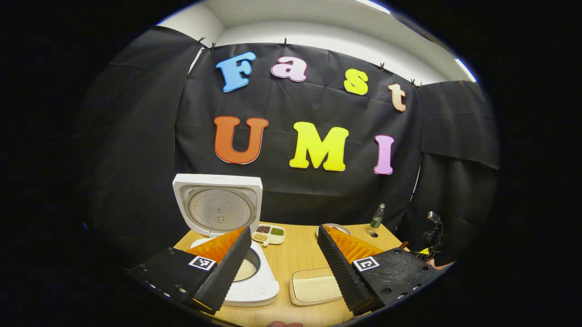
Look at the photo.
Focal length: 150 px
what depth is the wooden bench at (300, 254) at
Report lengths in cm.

Roughly 47.9 centimetres from the viewpoint.

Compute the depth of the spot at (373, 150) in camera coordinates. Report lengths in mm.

Roughly 891 millimetres from the viewpoint.

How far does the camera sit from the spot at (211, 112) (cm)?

76.2 centimetres.

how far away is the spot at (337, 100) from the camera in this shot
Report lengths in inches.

32.9 inches, roughly.

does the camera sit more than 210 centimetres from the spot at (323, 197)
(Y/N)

N

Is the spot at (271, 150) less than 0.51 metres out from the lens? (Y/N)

N

